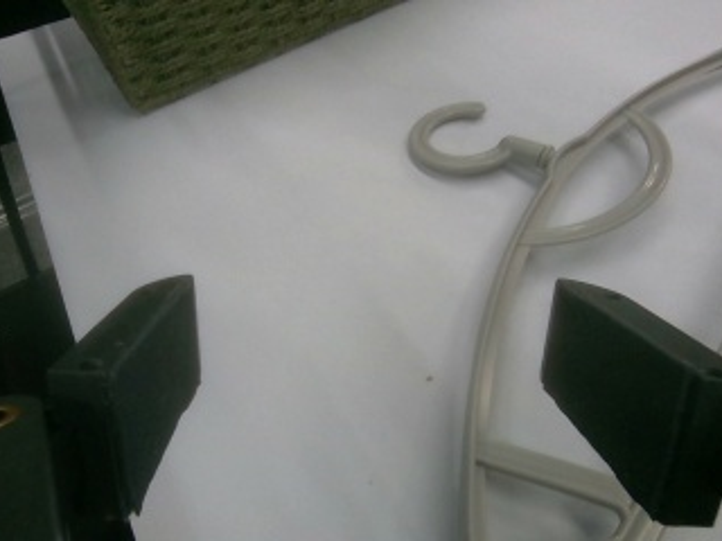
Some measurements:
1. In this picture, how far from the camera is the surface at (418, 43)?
About 36.1 cm.
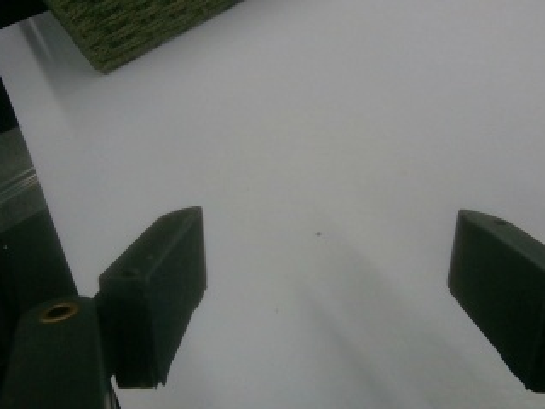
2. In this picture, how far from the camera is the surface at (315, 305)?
About 18.5 cm.
